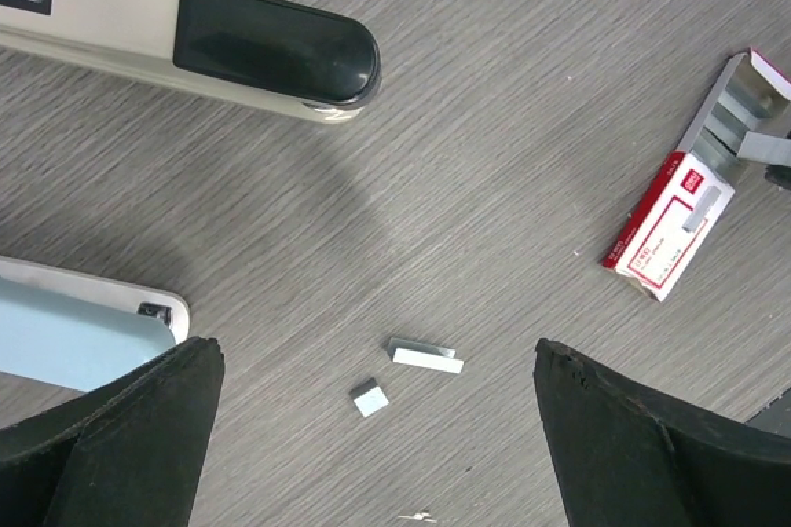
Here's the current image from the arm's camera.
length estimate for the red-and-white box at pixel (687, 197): 12.3 centimetres.
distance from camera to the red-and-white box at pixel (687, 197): 27.0 centimetres.
